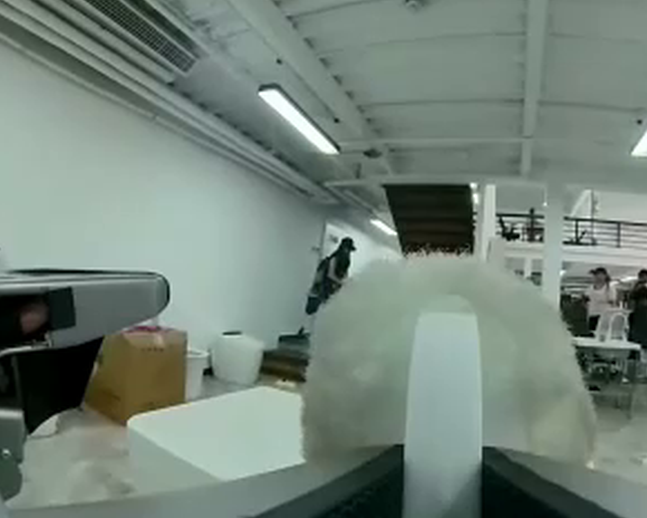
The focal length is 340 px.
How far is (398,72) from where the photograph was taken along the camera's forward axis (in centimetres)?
252.6

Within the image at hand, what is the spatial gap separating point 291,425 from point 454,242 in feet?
14.007

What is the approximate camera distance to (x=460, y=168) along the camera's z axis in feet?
12.561

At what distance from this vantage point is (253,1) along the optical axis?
193.2cm

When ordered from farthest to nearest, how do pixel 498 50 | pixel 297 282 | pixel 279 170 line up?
pixel 297 282 → pixel 279 170 → pixel 498 50

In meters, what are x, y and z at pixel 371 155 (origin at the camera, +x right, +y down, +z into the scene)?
(0.447, -1.053, 3.362)

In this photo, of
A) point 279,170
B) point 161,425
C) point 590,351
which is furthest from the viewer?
point 279,170

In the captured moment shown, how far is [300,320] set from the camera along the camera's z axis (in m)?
5.315

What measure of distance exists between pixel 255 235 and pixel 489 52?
3442 millimetres

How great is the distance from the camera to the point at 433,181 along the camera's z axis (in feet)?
13.029

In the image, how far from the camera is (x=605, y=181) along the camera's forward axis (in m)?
2.862

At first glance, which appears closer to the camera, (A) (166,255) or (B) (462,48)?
(B) (462,48)

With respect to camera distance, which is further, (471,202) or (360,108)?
(471,202)

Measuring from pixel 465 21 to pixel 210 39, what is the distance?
1890 mm

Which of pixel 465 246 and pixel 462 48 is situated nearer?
pixel 462 48

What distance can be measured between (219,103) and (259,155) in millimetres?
692

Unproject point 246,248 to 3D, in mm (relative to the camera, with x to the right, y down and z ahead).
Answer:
(-969, -128, 4438)

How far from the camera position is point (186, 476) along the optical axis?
2.828 ft

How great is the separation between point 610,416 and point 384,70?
3907 mm

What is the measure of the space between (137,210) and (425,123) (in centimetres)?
290.3

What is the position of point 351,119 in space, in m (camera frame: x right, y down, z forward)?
(0.217, -1.342, 3.193)

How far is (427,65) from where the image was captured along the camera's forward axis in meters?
2.354

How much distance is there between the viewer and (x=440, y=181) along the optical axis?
3931 mm
